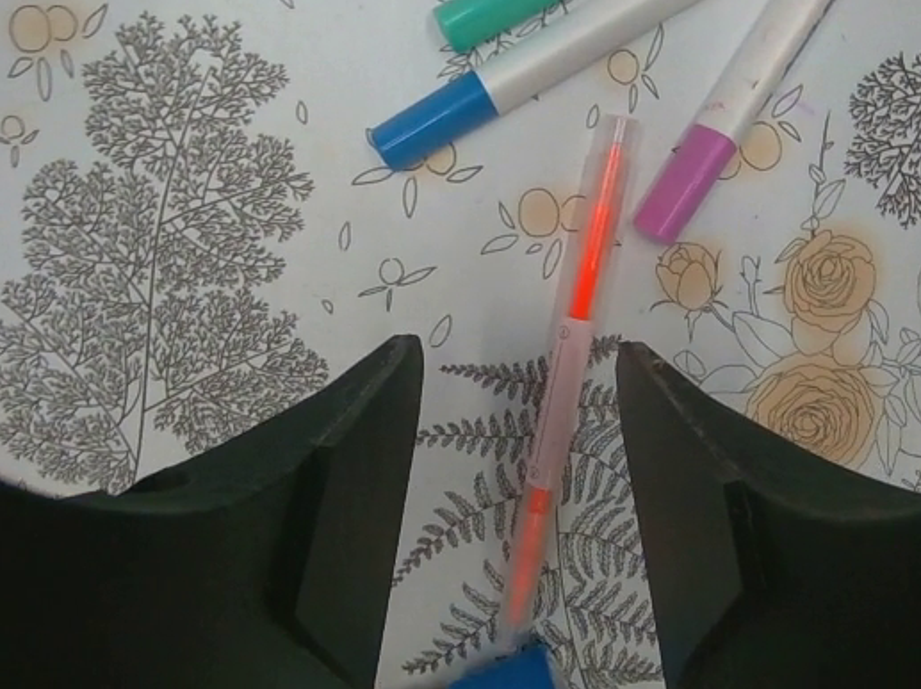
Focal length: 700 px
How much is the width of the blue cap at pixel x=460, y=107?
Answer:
0.012 metres
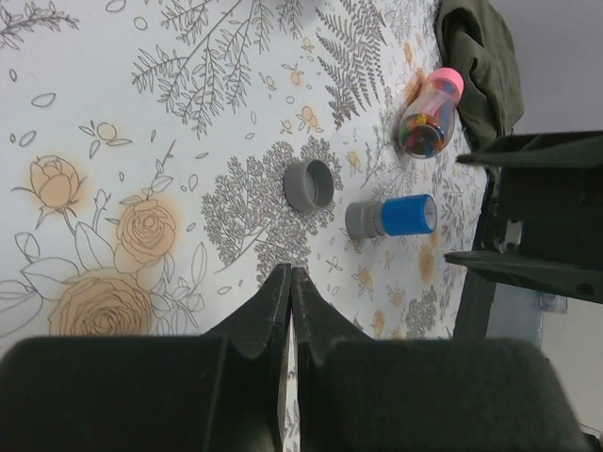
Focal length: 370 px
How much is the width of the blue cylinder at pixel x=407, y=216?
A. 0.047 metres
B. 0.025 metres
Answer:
B
